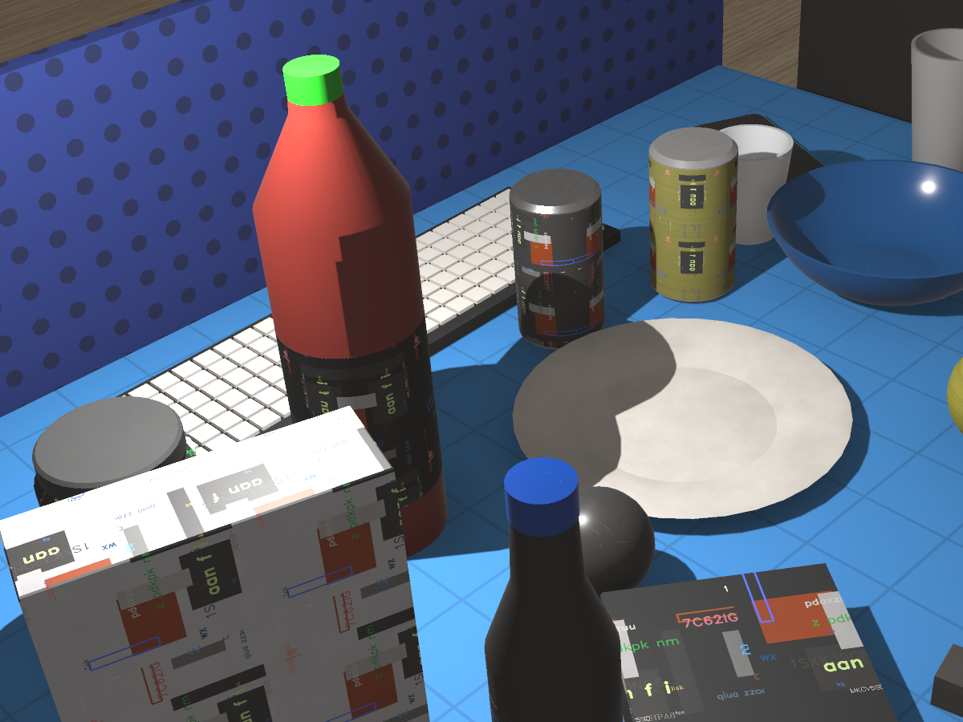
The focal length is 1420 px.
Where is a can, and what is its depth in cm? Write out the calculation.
Position in the image: (692, 213)
Opposite edges: (693, 127), (693, 302)
Apparent size = 302 - 127 = 175 px
True size ≈ 13.3 cm
Distance = focal length × true size / apparent size = 1420 × 13.3 / 175 = 107.9 cm
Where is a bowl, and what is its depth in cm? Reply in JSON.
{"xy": [875, 229], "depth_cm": 115.5}
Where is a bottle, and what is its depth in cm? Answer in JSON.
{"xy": [550, 610], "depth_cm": 59.1}
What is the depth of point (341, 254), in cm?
75.8
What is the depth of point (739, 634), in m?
0.767
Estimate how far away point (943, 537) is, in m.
0.863
